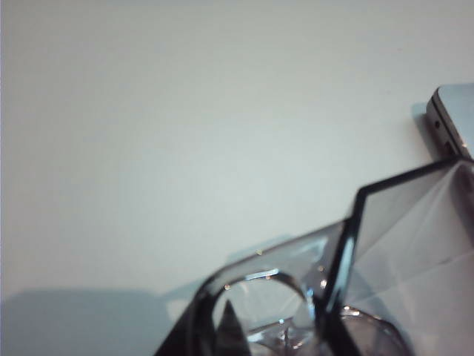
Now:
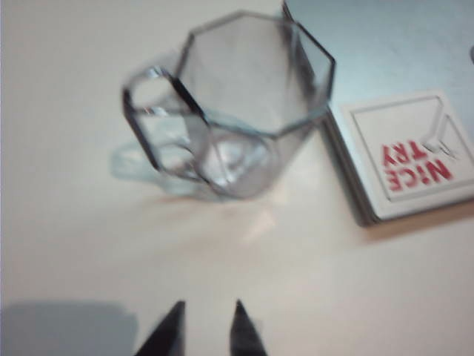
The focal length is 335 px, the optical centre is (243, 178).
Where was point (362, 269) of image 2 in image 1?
out of view
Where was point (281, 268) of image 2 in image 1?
out of view
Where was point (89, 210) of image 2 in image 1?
out of view
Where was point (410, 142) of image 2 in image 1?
out of view
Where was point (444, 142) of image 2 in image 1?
out of view
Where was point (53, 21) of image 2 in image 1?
[112, 105]
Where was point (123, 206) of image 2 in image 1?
out of view
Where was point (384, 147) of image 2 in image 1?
out of view
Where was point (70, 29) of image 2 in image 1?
[133, 119]
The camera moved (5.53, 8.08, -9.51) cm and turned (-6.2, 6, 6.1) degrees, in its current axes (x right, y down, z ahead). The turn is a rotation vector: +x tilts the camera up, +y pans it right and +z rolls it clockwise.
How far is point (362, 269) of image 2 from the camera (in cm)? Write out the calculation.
Match in image 1: out of view, so can't triangulate
Estimated depth ≈ 23.0 cm
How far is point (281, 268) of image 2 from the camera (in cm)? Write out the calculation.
Match in image 1: out of view, so can't triangulate
Estimated depth ≈ 22.6 cm
